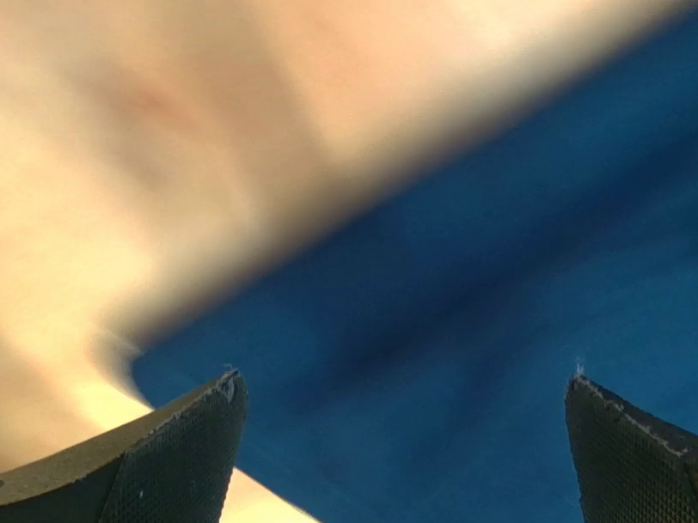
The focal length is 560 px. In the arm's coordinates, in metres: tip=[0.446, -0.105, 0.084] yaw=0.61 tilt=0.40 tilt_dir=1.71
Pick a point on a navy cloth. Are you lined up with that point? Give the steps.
Navy cloth: pixel (682, 241)
Where the gripper would land: (370, 273)
Gap right in the image ≈ 0.129 m
Gap up in the image ≈ 0.004 m
Image right, in the arm's axes = (cos(yaw), sin(yaw)) = (cos(0.61), sin(0.61)) = (0.820, 0.573)
Image up, in the arm's axes = (-sin(yaw), cos(yaw)) = (-0.573, 0.820)
Move = gap right × image right + gap up × image up = 0.129 × (0.820, 0.573) + 0.004 × (-0.573, 0.820) = (0.103, 0.077) m
Target = tip + move = (0.446, -0.105) + (0.103, 0.077) = (0.549, -0.028) m
Distance to move = √(0.103² + 0.077²) = 0.129 m
Lined up (within 0.02 m)? 0.129 ≥ 0.02, so no
